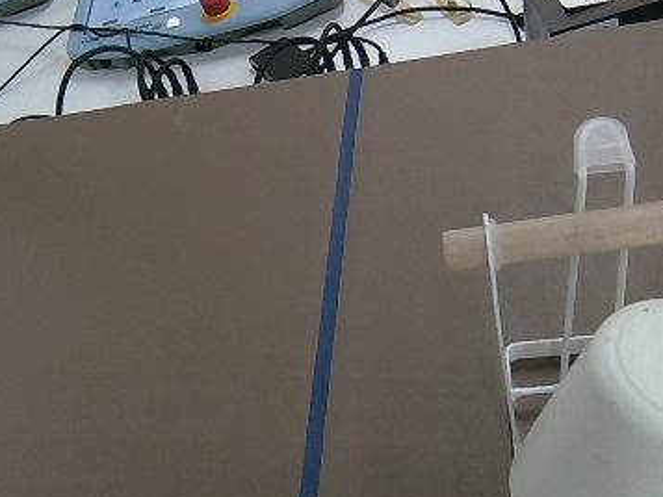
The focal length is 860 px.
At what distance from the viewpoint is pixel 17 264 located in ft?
1.946

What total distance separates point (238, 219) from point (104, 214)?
0.346ft

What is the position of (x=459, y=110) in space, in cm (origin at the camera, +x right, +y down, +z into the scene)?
(8.6, -9.2, 57.9)

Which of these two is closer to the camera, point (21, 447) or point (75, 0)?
point (21, 447)

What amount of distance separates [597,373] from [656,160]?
29.4cm

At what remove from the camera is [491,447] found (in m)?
0.420

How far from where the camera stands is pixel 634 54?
22.50 inches

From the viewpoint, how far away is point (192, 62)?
2.850 feet

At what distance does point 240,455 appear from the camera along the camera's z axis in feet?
1.485

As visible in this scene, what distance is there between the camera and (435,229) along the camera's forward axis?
1.704 ft

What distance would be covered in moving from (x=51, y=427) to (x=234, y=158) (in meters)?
0.223

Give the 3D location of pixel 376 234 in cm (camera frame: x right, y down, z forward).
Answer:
(2.7, -0.8, 52.8)

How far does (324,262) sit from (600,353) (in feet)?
0.925

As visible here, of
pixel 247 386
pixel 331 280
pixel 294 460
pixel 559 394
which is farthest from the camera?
pixel 331 280

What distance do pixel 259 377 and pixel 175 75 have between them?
380mm

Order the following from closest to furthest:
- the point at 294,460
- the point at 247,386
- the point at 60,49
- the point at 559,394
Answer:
the point at 559,394 → the point at 294,460 → the point at 247,386 → the point at 60,49

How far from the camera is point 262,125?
2.041ft

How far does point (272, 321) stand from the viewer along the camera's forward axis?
505mm

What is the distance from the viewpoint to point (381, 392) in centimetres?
45.5

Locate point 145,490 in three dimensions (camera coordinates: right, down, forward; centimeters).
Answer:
(-9.9, 13.0, 45.3)

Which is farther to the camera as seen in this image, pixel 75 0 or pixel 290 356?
pixel 75 0

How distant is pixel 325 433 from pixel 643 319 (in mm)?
224
